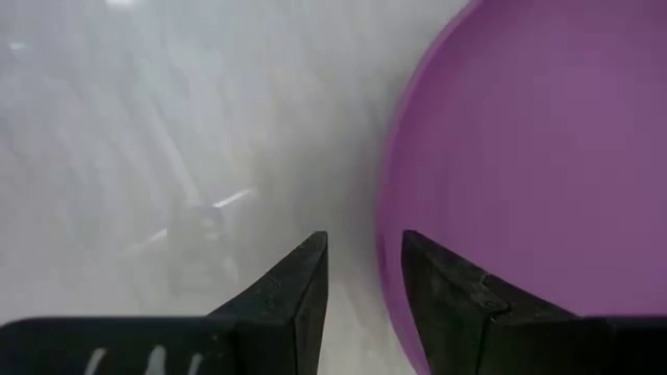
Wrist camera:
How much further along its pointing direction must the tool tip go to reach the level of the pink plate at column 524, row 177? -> 2.0 inches
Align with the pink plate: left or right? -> right
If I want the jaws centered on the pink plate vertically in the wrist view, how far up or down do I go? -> 0.3 inches up
